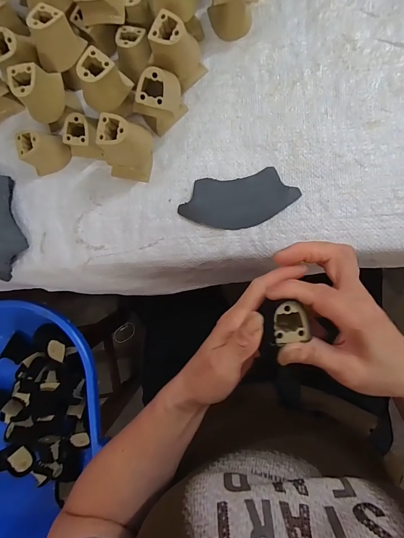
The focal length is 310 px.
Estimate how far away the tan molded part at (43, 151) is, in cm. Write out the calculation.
Endpoints: (17, 153), (71, 153)
Real span ≈ 5.9 cm
Apparent span = 71 − 17 = 54 px
Distance = focal length × real span / apparent span = 310 × 5.9 / 54 = 33.9 cm
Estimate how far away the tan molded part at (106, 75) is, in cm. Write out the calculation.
Endpoints: (78, 59), (123, 104)
Real span ≈ 6.1 cm
Apparent span = √((123 − 78)² + (104 − 59)²) = 64 px
Distance = focal length × real span / apparent span = 310 × 6.1 / 64 = 29.5 cm
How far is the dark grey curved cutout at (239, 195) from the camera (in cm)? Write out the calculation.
Endpoints: (177, 212), (300, 191)
Real span ≈ 13.5 cm
Apparent span = √((300 − 177)² + (212 − 191)²) = 125 px
Distance = focal length × real span / apparent span = 310 × 13.5 / 125 = 33.5 cm
